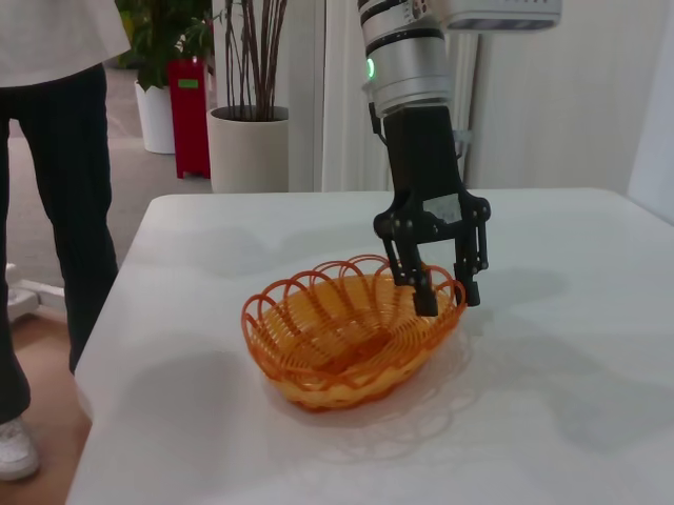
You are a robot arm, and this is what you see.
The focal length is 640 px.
**Point to the table, then give the depth in centimeters.**
(x=549, y=420), 40 cm

**Can the camera see the person right now? (yes/no)**
yes

**Give the 3D distance separating pixel (x=608, y=68) and pixel (x=93, y=271). Answer in centimeters. Number only.**
110

